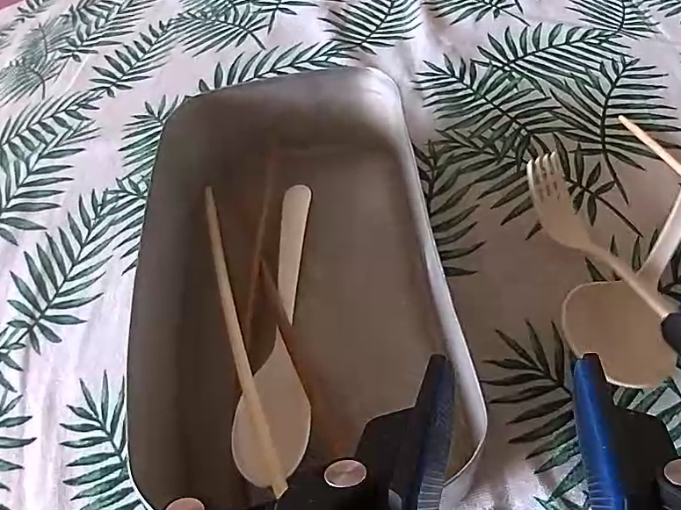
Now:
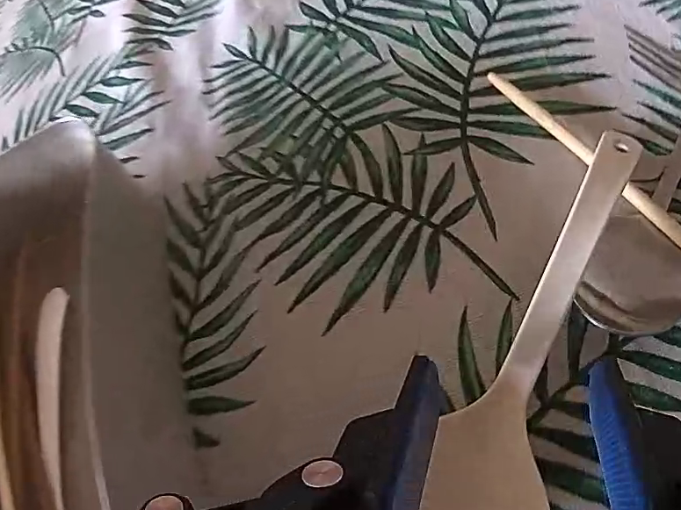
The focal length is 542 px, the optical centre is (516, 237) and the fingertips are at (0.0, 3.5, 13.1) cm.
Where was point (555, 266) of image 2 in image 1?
[673, 212]
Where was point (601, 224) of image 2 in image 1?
out of view
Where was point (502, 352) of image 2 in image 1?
[636, 260]
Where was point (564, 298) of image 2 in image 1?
[677, 228]
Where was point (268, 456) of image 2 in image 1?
[494, 306]
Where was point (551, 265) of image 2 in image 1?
[670, 212]
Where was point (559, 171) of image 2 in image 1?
[662, 176]
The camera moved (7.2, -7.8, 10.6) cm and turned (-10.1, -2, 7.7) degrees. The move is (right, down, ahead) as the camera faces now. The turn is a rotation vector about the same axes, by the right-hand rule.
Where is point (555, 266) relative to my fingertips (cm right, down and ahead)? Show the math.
Same point in image 1: (673, 212)
Lens distortion: small
Corrected for the turn = (673, 212) rotated by (10.1, 2, -7.7) degrees = (687, 91)
Shift in y = 91 - 266 = -175 px
Pixels from centre = 91 - 237 = -146 px
Depth = (focal length * move down - pixels from centre * move ahead) / shift = (542 * (-7.8) - (-146) * 10.6) / (-175) = (-4227.6 - (-1547.6)) / (-175) = -2680 / (-175) = 15.3 cm
Right of the camera = (x - centre x) * depth / focal length = (555 - 516) * 15.3 / 542 = 1.1 cm
Down from the camera = (y - centre y) * depth / focal length = (266 - 237) * 15.3 / 542 = 0.8 cm
From the fingertips = (right, down, depth) - fingertips = (1.1, 0.8, 15.3) - (0.0, 3.5, 13.1) = (1.1, -2.7, 2.2) cm
Would closing now pinch that exact spot? no
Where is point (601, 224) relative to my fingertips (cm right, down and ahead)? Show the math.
Same point in image 1: out of view, so can't triangulate
Estimated depth: about 15.6 cm
Right of the camera = (x - centre x) * depth / focal length = (601 - 516) * 15.6 / 542 = 2.4 cm
Down from the camera = (y - centre y) * depth / focal length = (224 - 237) * 15.6 / 542 = -0.4 cm
From the fingertips = (right, down, depth) - fingertips = (2.4, -0.4, 15.6) - (0.0, 3.5, 13.1) = (2.4, -3.9, 2.5) cm
Would closing now pinch that exact spot? no
